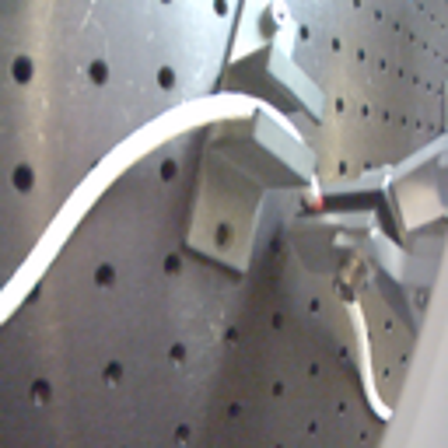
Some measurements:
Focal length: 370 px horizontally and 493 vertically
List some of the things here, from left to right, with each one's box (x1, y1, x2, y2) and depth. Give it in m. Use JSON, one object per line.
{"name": "white cable", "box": [0, 94, 301, 326], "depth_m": 0.107}
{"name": "gray plastic bracket", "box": [186, 112, 315, 273], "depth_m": 0.118}
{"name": "gray plastic bracket", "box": [220, 0, 326, 122], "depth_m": 0.115}
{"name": "white cable", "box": [343, 301, 392, 420], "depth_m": 0.174}

